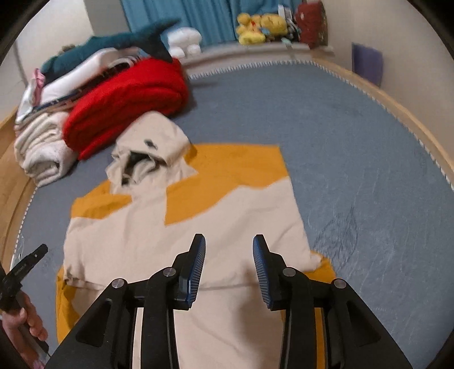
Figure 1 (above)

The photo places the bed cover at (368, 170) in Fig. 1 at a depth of 30.6cm.
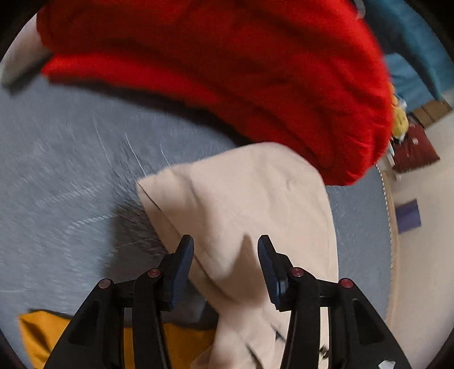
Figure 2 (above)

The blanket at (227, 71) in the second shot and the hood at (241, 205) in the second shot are 12.8cm apart.
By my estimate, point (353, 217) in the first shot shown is 25.7cm from the camera.
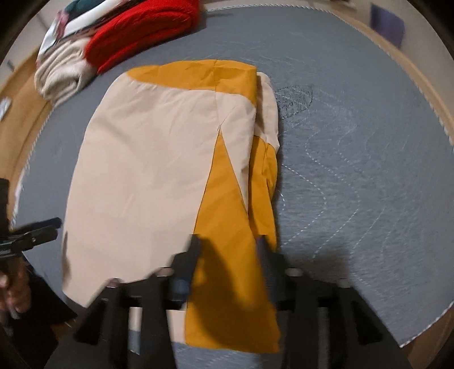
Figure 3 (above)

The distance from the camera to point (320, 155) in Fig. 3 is 21.5cm.
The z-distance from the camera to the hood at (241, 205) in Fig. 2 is 15.4cm.
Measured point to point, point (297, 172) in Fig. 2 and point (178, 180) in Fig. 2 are 13.1cm apart.
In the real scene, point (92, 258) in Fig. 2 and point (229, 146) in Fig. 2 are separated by 22.2cm, point to point.
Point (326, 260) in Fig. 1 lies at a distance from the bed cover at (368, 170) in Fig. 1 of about 24.5cm.
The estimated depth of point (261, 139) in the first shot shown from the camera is 42.6cm.
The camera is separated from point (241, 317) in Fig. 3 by 11.5cm.
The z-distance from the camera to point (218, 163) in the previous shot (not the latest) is 16.2cm.
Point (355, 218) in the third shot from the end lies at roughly 25.5cm from the camera.
